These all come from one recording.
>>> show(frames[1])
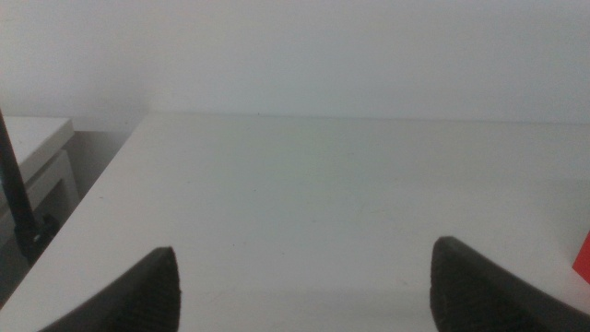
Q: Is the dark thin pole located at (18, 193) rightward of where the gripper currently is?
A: nope
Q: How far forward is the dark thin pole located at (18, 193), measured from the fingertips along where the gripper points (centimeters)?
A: 26.1
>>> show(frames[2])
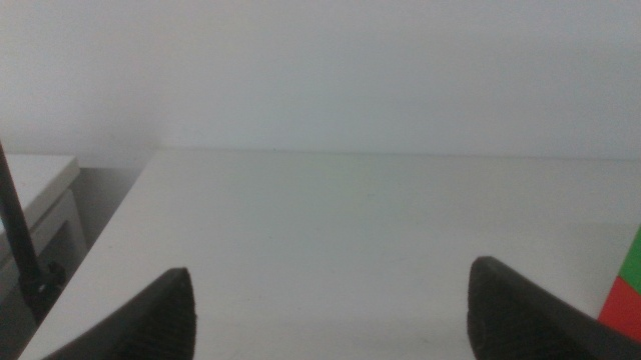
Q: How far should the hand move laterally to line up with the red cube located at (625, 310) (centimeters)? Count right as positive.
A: 23.0
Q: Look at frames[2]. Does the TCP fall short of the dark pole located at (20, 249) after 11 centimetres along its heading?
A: yep
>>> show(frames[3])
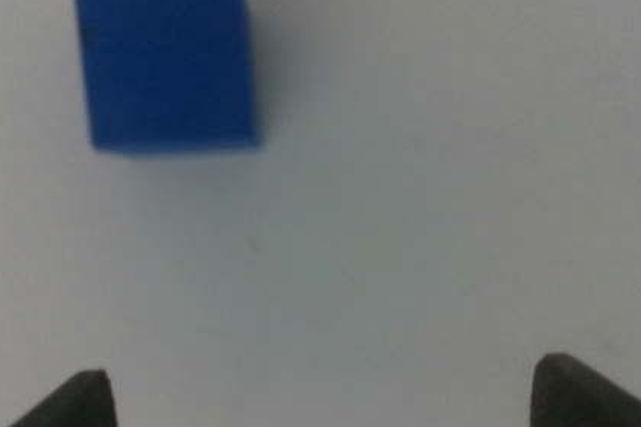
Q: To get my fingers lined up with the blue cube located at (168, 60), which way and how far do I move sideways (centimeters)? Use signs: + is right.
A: -4.4
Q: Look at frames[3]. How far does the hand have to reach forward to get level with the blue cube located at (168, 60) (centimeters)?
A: 11.0
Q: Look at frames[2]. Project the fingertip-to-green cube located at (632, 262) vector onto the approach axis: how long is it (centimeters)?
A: 19.5
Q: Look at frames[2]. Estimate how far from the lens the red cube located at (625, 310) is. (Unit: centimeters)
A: 34.8
